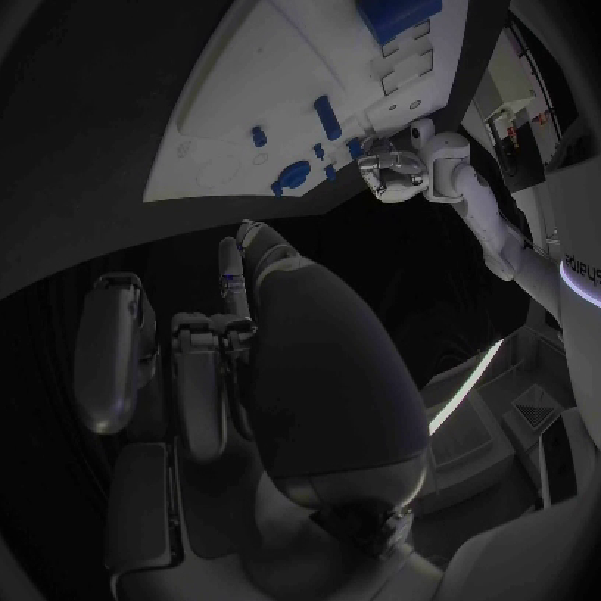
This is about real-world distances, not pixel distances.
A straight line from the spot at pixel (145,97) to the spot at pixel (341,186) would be 56.2 cm long.
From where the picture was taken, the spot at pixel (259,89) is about 12.2 cm away.
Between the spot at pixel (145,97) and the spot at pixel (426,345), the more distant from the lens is the spot at pixel (426,345).
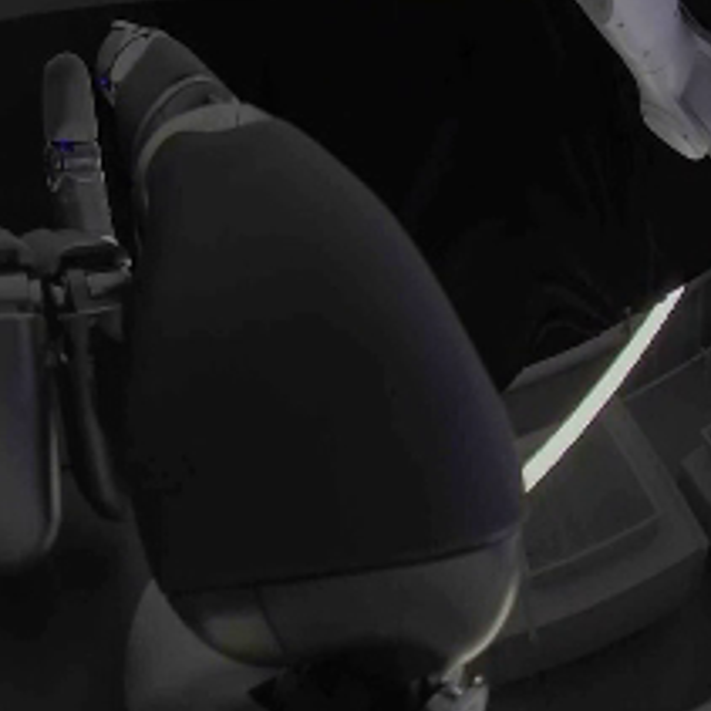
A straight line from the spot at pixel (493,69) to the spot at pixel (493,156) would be 17.1 cm long.
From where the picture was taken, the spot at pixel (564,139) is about 115.4 cm away.
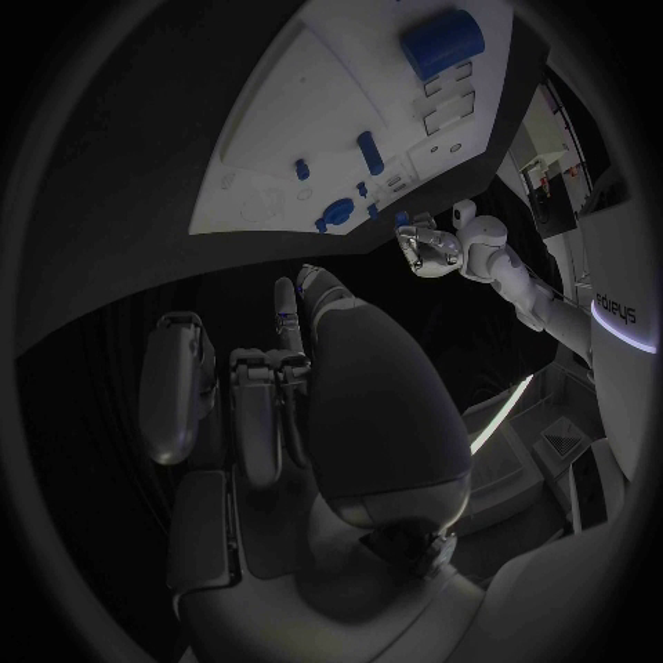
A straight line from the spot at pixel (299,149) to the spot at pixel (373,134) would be 8.3 cm long.
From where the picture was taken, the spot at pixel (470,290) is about 91.4 cm away.
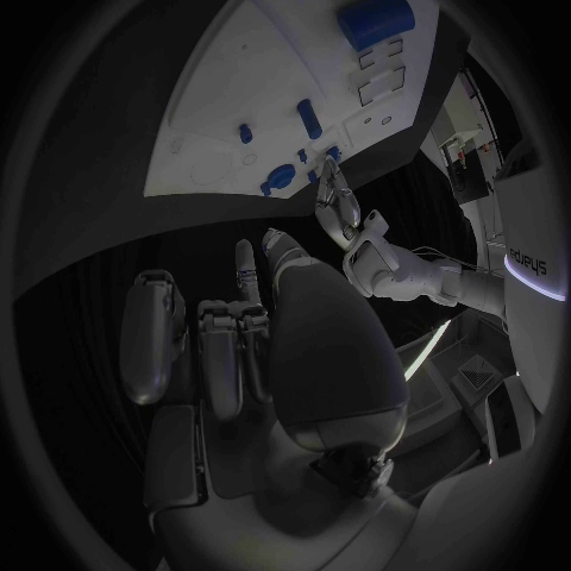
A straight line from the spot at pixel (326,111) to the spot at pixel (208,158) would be 17.3 cm long.
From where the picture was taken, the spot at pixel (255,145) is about 19.3 cm away.
